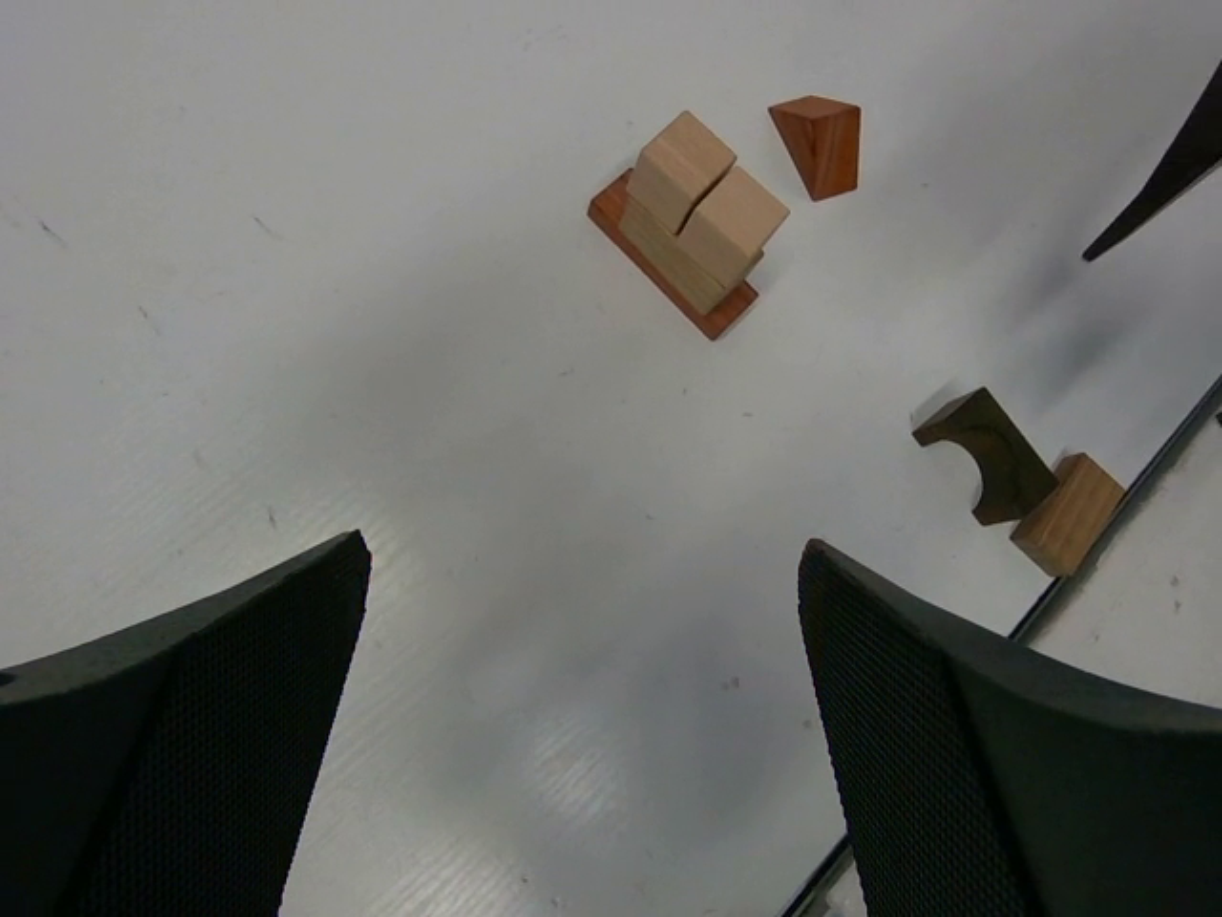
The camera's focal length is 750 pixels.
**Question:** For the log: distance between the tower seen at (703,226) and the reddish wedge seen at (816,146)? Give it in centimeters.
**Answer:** 12.3 cm.

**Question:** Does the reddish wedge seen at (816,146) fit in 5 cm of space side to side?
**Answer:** Yes.

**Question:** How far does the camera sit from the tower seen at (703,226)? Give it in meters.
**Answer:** 0.304 m.

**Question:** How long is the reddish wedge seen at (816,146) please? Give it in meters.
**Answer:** 0.055 m.

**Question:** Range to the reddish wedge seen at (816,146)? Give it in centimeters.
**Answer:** 38.1 cm.

